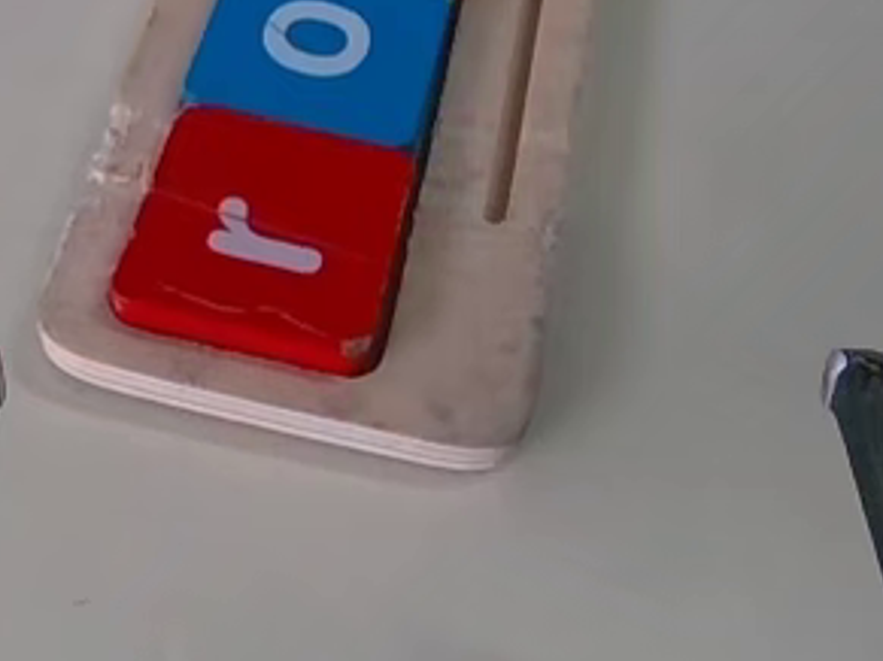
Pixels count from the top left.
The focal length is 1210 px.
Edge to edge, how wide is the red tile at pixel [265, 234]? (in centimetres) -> 3.1
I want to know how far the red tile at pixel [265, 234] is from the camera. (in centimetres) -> 14.1
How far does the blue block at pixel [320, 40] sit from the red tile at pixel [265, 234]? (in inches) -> 1.2
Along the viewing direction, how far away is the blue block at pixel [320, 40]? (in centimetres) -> 15.5
